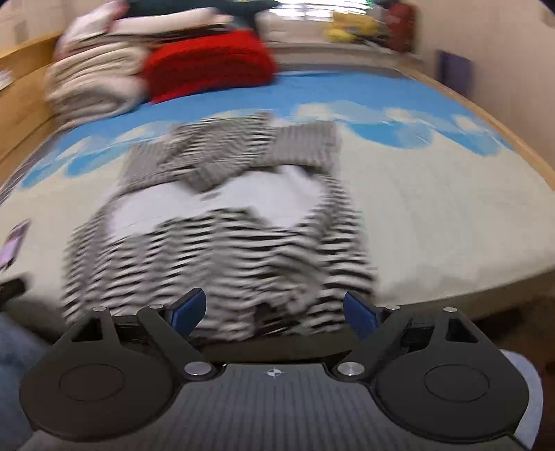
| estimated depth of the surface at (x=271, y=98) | 86.2 cm. |
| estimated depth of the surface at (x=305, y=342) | 28.4 cm. |
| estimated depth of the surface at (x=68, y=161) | 68.0 cm. |
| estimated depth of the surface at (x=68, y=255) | 37.8 cm. |
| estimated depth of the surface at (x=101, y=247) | 36.6 cm. |
